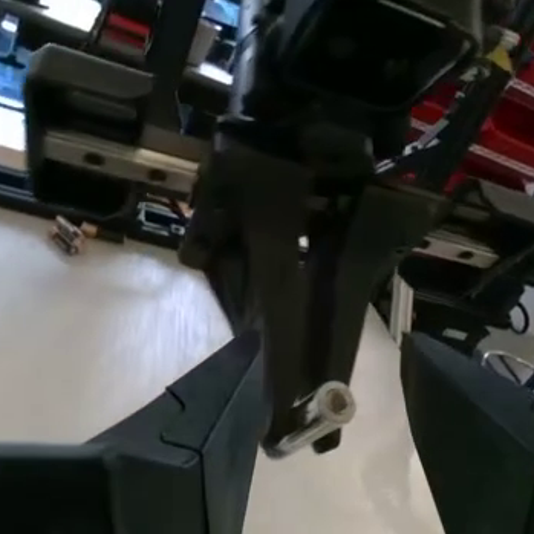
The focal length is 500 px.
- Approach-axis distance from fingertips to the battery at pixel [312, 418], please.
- 1.0 centimeters
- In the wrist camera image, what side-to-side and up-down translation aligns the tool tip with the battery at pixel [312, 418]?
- left by 0.0 centimeters; down by 2.5 centimeters
